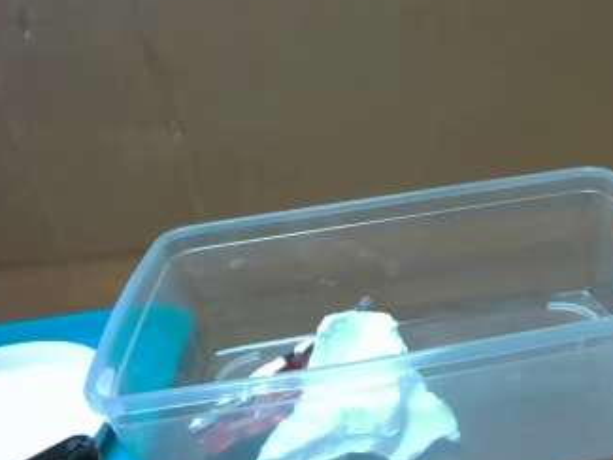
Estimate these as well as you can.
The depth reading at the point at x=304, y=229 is 43.0 cm.
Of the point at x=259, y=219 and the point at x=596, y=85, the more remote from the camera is the point at x=596, y=85.
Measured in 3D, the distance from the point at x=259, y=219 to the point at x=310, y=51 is 21.0 cm.
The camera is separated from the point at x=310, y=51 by 56.5 cm.
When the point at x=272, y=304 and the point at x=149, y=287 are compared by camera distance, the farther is the point at x=272, y=304.
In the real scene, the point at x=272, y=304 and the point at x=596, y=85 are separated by 37.4 cm, point to point.
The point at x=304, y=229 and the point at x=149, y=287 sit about 11.1 cm from each other.
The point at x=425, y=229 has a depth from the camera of 42.9 cm.
